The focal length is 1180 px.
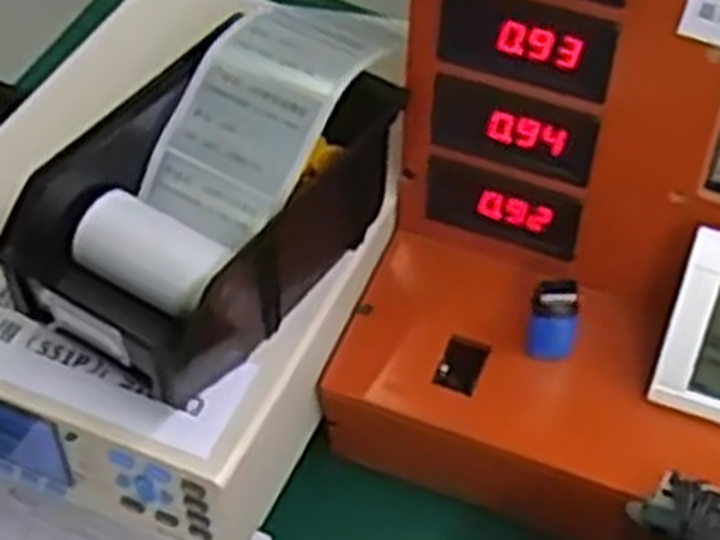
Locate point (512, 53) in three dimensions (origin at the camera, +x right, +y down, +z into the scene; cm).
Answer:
(6.8, -9.6, 52.0)

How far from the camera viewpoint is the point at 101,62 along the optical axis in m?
0.685

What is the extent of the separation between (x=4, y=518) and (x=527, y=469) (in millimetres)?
277

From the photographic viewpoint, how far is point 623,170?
53.7cm

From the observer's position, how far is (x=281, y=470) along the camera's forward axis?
1.904 feet

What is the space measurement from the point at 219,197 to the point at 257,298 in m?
0.063

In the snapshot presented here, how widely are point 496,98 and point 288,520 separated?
0.246 metres

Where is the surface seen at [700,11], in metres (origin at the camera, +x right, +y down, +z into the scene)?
(0.137, -0.104, 0.466)

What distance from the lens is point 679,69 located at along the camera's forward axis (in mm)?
490

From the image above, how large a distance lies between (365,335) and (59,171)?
0.561 ft

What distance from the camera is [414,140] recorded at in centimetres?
57.9

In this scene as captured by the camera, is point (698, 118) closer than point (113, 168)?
Yes

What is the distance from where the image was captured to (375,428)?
1.973 ft

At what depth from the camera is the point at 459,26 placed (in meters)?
0.525

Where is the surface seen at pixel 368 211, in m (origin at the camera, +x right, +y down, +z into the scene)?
(0.004, -0.029, 0.587)

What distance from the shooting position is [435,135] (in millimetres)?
572

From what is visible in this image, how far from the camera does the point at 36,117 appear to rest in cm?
65.1

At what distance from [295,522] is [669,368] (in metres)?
0.214

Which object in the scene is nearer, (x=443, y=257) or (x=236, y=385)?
(x=236, y=385)

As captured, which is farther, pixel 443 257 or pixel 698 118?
pixel 443 257

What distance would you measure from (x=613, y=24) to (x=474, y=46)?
0.217 feet
